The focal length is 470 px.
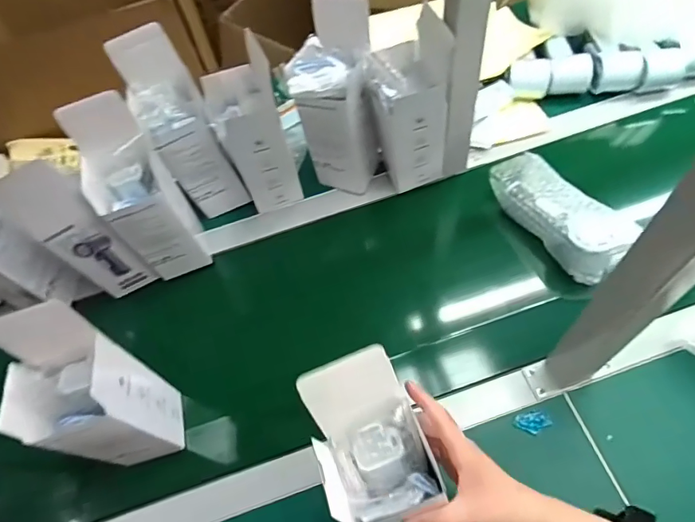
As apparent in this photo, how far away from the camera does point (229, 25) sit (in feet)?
5.079

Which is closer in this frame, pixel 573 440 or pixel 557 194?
pixel 573 440

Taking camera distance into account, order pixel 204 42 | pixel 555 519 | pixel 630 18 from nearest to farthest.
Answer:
pixel 555 519 → pixel 630 18 → pixel 204 42

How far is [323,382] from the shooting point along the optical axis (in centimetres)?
33.8

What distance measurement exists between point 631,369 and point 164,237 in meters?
0.573

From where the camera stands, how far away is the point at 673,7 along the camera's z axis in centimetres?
70.9

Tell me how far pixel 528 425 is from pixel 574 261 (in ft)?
0.690

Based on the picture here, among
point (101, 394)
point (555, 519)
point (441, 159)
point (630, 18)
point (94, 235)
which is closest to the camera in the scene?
point (555, 519)

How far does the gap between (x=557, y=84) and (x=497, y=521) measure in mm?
656

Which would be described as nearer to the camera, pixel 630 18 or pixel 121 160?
pixel 121 160

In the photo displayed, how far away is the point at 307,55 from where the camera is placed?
58.2 cm

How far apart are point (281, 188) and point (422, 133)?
20.9cm

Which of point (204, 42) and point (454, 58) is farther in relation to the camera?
point (204, 42)

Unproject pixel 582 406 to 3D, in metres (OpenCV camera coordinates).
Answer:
(0.264, 0.163, 0.517)

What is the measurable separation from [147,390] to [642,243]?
477mm

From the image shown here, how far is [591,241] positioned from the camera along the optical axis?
59.2cm

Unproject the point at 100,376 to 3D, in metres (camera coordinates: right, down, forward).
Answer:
(-0.217, 0.102, 0.410)

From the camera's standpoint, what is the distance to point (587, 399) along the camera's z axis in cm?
51.8

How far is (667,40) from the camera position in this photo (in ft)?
2.385

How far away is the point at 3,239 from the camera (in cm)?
54.9

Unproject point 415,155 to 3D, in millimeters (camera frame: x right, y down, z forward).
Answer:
(92, -141, 639)

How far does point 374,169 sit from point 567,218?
0.928 feet

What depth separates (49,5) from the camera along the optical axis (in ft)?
3.250
